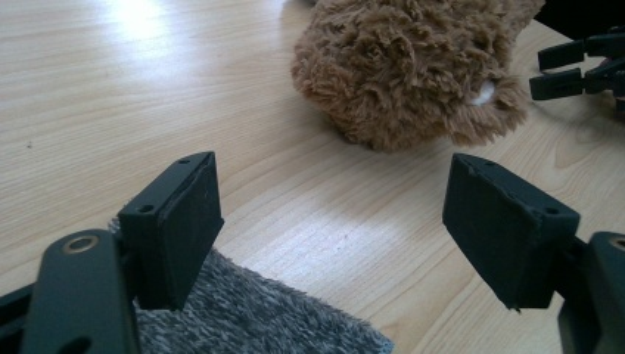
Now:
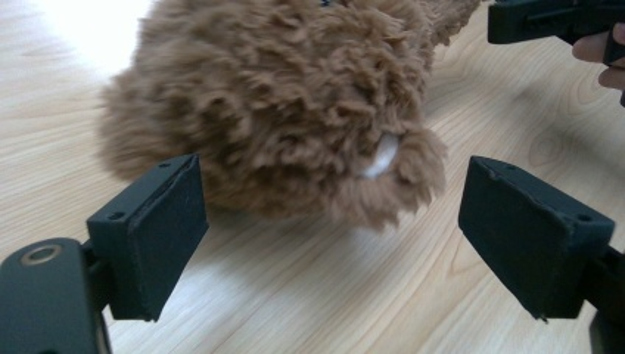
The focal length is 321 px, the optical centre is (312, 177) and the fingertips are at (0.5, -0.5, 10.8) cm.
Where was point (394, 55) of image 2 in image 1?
[501, 22]
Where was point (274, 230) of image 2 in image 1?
[384, 162]
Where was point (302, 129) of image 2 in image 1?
[442, 64]
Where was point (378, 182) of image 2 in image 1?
[483, 107]
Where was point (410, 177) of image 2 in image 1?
[507, 103]
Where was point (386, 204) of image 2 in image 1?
[490, 120]
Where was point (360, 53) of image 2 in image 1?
[481, 19]
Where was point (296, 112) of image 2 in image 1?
[441, 52]
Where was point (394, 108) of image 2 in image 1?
[495, 60]
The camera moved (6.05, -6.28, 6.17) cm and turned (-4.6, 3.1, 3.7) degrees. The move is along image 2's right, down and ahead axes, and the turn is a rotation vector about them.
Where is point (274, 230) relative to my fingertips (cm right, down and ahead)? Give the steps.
In image 1: (384, 162)
Lens distortion: small
Without the rotation = (384, 162) rotated by (4.6, -3.1, -3.7) degrees = (364, 132)
Disparity in y = 132 − 230 = -98 px
Pixels from centre = 132 − 177 = -45 px
Depth = (focal length × move down − pixels from centre × move ahead) ÷ disparity = (321 × (-6.28) − (-45) × 6.17) ÷ (-98) = (-2015.88 − (-277.65)) ÷ (-98) = -1738.23 ÷ (-98) = 17.7 cm
Right of the camera = (x − centre x) × depth ÷ focal length = (274 − 312) × 17.7 ÷ 321 = -2.1 cm
Down from the camera = (y − centre y) × depth ÷ focal length = (230 − 177) × 17.7 ÷ 321 = 2.9 cm
Offset = (right, down, depth) − fingertips = (-2.1, 2.9, 17.7) − (0.5, -0.5, 10.8) = (-2.6, 3.4, 6.9) cm
Would the fingertips close on that exact spot? no
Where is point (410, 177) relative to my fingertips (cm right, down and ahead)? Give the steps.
In image 1: (507, 103)
Lens distortion: small
Without the rotation = (507, 103) rotated by (4.6, -3.1, -3.7) degrees = (482, 66)
Disparity in y = 66 − 177 = -111 px
Pixels from centre = 66 − 177 = -111 px
Depth = (focal length × move down − pixels from centre × move ahead) ÷ disparity = (321 × (-6.28) − (-111) × 6.17) ÷ (-111) = (-2015.88 − (-684.87)) ÷ (-111) = -1331.01 ÷ (-111) = 12.0 cm
Right of the camera = (x − centre x) × depth ÷ focal length = (410 − 312) × 12.0 ÷ 321 = 3.7 cm
Down from the camera = (y − centre y) × depth ÷ focal length = (177 − 177) × 12.0 ÷ 321 = 0.0 cm
Offset = (right, down, depth) − fingertips = (3.7, 0.0, 12.0) − (0.5, -0.5, 10.8) = (3.2, 0.5, 1.2) cm
Would the fingertips close on that exact spot? maybe
